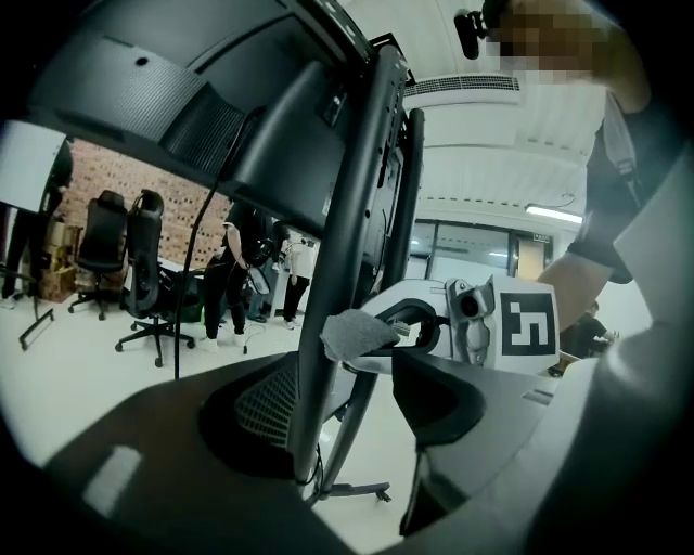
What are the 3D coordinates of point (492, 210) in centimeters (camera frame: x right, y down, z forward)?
(284.6, -122.2, 245.6)

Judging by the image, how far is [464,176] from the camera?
209.1 centimetres

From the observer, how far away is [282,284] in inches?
112.36

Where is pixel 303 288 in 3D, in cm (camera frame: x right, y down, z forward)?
(-69.3, 24.7, 253.2)

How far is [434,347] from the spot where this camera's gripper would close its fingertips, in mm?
77

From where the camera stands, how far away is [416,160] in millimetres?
370

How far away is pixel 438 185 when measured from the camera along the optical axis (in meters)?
2.605

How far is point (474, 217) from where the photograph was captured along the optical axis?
9.202ft

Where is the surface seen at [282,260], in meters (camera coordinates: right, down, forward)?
(-1.127, -0.221, 2.751)

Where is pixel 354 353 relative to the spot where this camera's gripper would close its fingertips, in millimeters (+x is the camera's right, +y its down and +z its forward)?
(-2, 15, 20)

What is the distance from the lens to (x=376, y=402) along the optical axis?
3.916 feet

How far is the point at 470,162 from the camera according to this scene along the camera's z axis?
175.1 centimetres

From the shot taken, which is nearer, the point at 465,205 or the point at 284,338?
the point at 284,338

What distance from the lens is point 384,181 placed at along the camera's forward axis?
0.429 metres

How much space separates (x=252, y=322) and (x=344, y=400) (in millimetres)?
2343

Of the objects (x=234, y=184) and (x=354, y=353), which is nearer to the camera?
(x=354, y=353)

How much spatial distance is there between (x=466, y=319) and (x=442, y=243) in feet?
12.834

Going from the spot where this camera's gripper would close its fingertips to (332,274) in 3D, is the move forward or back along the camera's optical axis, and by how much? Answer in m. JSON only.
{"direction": "forward", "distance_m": 0.070}

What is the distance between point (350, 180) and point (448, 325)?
188 millimetres

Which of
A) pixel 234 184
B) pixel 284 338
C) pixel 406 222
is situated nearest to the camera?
pixel 234 184

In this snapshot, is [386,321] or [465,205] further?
[465,205]

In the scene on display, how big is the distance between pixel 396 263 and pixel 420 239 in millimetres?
3699

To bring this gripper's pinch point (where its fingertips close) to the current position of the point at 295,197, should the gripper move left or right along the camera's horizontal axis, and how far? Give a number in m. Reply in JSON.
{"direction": "left", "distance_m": 0.084}

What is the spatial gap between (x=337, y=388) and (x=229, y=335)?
183.5 cm

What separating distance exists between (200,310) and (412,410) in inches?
93.12

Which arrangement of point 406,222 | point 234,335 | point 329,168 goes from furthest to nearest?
point 234,335 → point 406,222 → point 329,168

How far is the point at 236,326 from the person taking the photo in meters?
1.600
